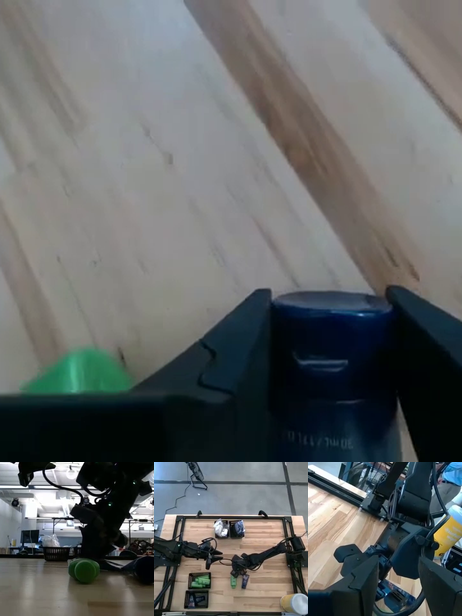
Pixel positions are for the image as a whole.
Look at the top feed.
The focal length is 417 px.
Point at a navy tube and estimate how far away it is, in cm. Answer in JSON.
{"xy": [327, 337], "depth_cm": 8.4}
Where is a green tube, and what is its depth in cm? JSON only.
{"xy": [80, 372], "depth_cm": 10.4}
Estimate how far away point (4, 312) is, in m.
0.133
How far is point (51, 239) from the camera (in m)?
0.134
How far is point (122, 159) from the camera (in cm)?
13.3
